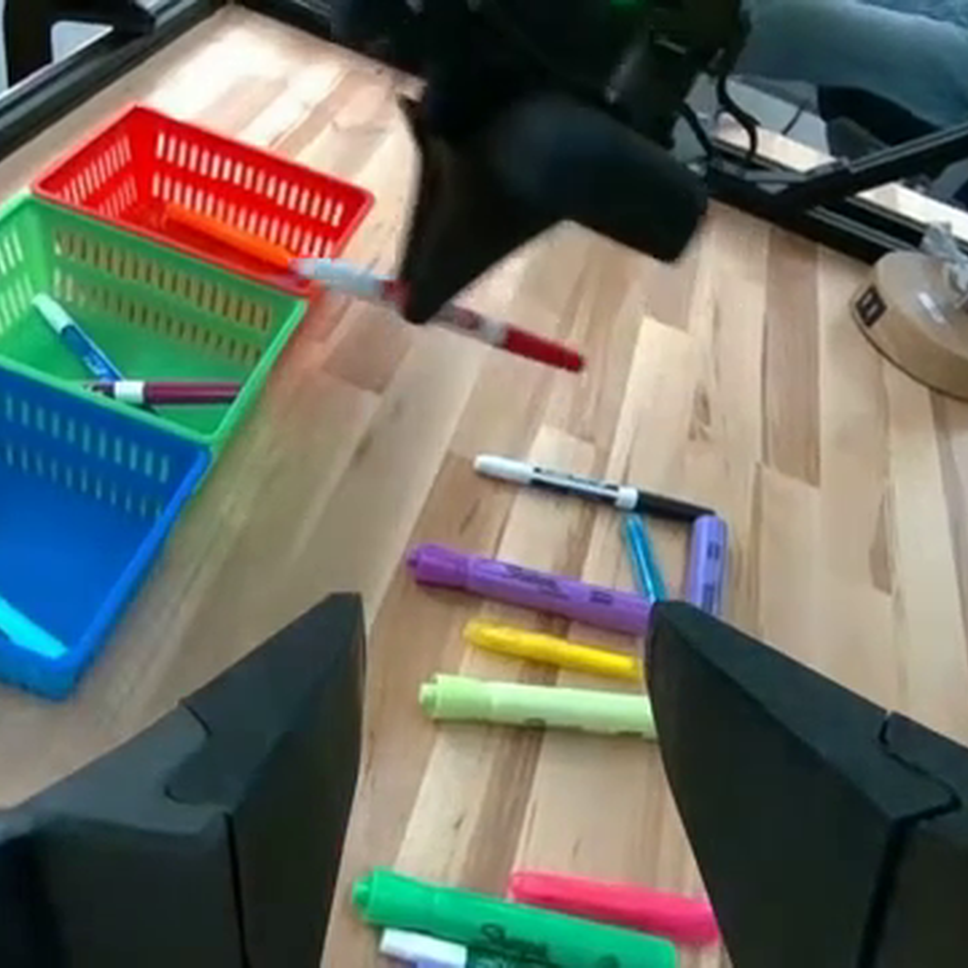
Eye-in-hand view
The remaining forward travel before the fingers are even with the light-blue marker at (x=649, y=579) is 306 millimetres.
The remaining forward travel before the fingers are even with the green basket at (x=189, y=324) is 359 millimetres.
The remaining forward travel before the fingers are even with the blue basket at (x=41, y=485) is 270 millimetres.
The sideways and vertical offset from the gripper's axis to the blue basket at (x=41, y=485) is 192 millimetres to the left and 75 millimetres down.
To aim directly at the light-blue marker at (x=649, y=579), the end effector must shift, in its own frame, down.
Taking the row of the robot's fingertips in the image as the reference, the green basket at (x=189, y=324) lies above it.
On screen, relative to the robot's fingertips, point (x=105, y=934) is lower.
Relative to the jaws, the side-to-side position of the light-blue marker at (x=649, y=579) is 93 millimetres to the right.
